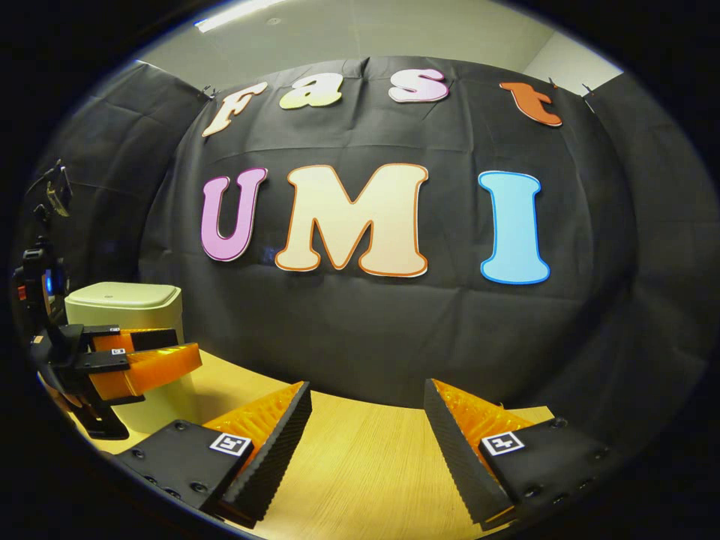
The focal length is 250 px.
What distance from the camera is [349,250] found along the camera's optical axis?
53.1 centimetres

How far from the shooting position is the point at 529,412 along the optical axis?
1.383 ft

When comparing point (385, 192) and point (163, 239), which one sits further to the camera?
point (163, 239)

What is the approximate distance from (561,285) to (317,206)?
1.981 ft

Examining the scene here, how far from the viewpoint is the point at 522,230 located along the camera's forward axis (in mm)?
452

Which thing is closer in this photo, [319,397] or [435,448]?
[435,448]

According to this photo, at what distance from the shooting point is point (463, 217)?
486 millimetres

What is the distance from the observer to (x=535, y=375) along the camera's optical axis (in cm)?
43.7

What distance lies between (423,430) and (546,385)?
0.370 meters

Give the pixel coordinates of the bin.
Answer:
(124, 304)

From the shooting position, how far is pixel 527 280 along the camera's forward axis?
1.455 ft

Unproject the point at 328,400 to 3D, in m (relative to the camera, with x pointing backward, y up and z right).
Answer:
(-0.484, -0.334, -0.073)

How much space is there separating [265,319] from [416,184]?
52.1cm

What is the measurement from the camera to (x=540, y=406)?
0.433 m

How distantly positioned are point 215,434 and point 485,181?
2.030 feet

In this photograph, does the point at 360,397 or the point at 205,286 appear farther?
the point at 205,286

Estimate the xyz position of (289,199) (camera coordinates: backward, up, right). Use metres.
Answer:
(-0.586, 0.205, -0.176)

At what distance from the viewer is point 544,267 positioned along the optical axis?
1.425 feet
